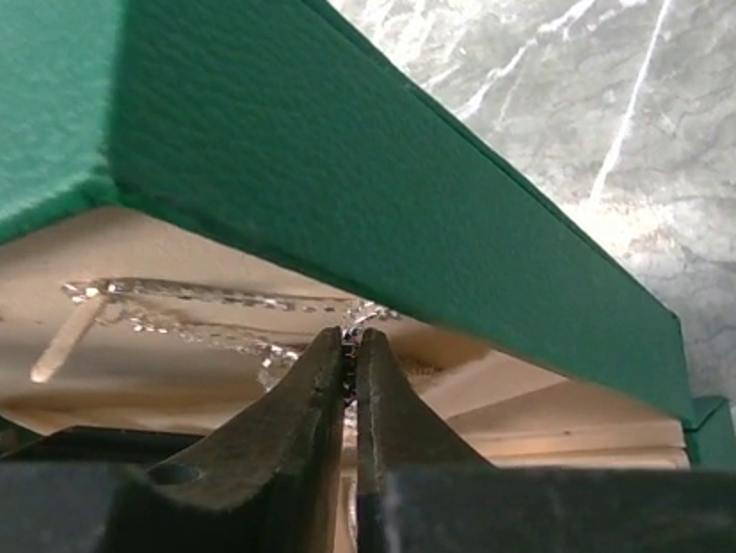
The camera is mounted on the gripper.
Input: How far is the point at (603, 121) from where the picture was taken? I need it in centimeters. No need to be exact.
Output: roughly 24 centimeters
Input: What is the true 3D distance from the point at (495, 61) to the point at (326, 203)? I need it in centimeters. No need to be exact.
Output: roughly 21 centimeters
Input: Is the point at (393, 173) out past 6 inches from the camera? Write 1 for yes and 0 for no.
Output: 0
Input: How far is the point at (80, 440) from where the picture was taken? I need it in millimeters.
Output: roughly 220 millimeters
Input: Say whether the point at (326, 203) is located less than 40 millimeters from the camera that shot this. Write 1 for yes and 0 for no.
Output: 0
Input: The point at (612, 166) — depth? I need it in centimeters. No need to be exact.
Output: roughly 24 centimeters
